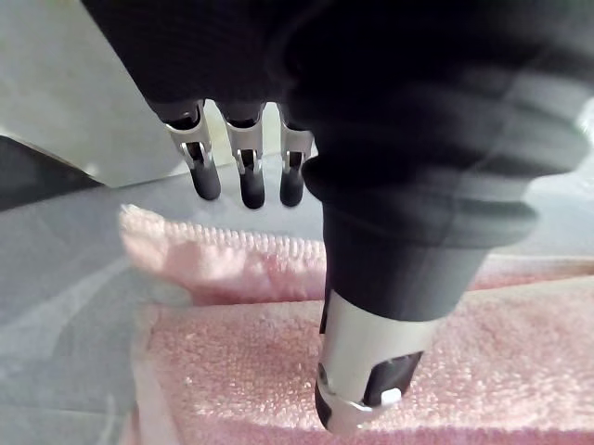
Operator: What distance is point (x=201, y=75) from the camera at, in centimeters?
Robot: 8.1 centimeters
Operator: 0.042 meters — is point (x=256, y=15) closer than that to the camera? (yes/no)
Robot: no
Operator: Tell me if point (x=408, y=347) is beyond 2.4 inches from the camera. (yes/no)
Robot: yes
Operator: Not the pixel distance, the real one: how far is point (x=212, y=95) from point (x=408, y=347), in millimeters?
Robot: 98 millimeters
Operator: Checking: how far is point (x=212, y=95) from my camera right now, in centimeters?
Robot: 8.8 centimeters
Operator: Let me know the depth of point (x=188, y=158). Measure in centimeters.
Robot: 14.9 centimeters
